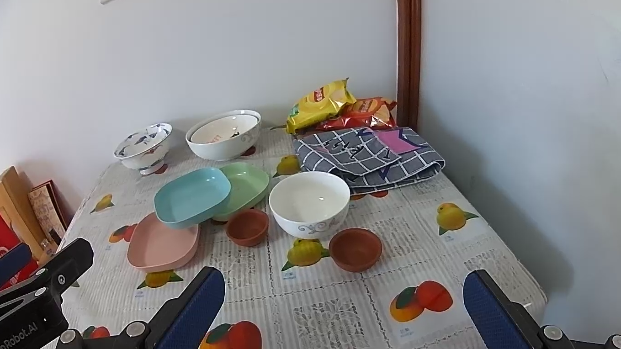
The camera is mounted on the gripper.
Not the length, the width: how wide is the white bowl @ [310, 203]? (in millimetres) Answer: 120 mm
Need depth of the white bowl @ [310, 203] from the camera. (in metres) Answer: 0.465 m
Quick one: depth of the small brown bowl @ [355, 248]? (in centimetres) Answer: 38.6 cm
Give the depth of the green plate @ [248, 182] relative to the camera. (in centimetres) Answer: 55.2 cm
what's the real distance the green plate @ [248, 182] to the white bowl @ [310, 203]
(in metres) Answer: 0.167 m
